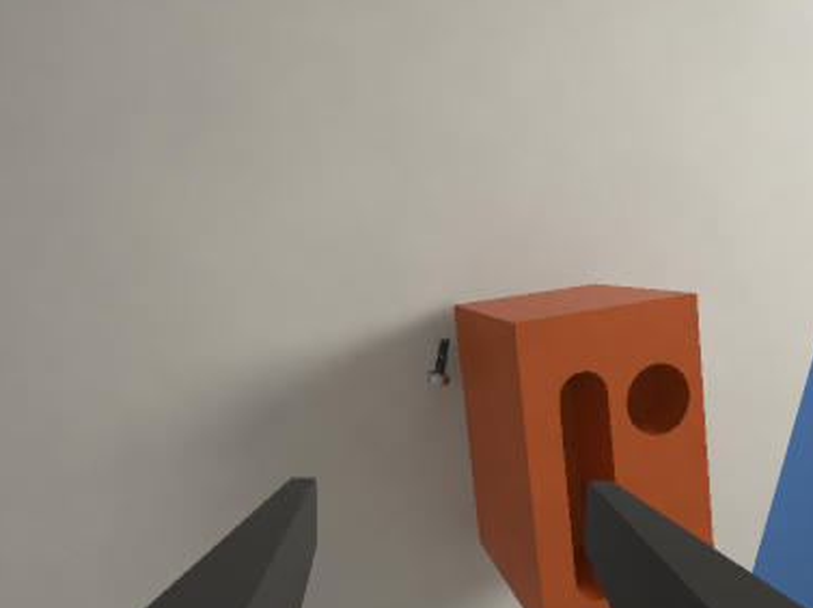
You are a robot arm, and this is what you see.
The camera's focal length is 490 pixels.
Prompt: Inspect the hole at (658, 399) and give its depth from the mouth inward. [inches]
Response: Roughly 0.8 inches.

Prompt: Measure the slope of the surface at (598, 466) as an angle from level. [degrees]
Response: Roughly 90 deg.

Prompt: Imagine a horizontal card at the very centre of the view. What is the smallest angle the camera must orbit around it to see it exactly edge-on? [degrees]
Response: Roughly 76 deg.

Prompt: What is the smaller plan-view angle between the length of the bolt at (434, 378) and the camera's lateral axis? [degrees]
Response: Roughly 81 deg.

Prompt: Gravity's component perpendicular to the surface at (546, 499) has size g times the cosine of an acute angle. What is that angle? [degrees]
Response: Roughly 0 deg.

